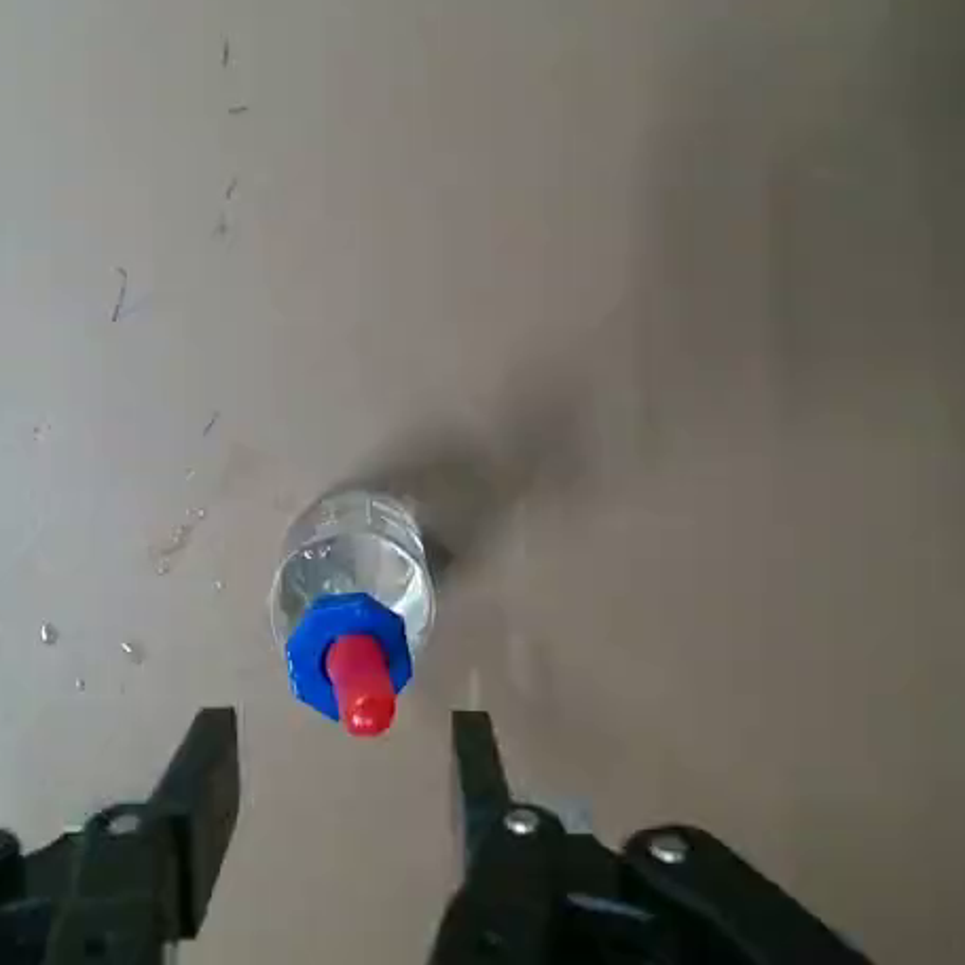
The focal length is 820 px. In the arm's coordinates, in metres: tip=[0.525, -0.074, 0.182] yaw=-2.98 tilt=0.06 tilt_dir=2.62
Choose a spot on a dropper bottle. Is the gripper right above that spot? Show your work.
Dropper bottle: pixel (352, 610)
Going straight down, the gripper lands at: (349, 616)
Gap right in the picture ≈ 0.001 m
Gap up in the picture ≈ 0.002 m
Picture right, in the arm's axes = (cos(yaw), sin(yaw)) = (cos(-2.98), sin(-2.98)) = (-0.987, -0.161)
Picture up, in the arm's axes = (-sin(yaw), cos(yaw)) = (0.161, -0.987)
Move = gap right × picture right + gap up × picture up = 0.001 × (-0.987, -0.161) + 0.002 × (0.161, -0.987) = (-0.001, -0.002) m
New position = tip + move = (0.525, -0.074) + (-0.001, -0.002) = (0.524, -0.076) m
Length of the move = √((-0.001)² + (-0.002)²) = 0.002 m
Lined up (within 0.02 m)? 0.002 < 0.02, so yes
